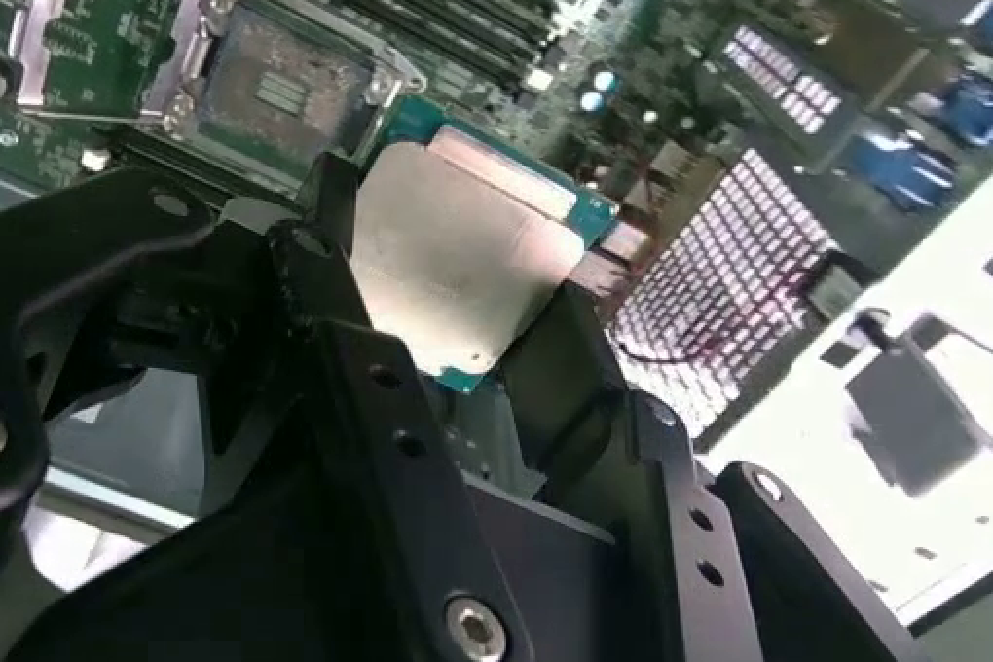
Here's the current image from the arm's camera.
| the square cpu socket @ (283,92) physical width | 6.7 cm |
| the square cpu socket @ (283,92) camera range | 31.7 cm |
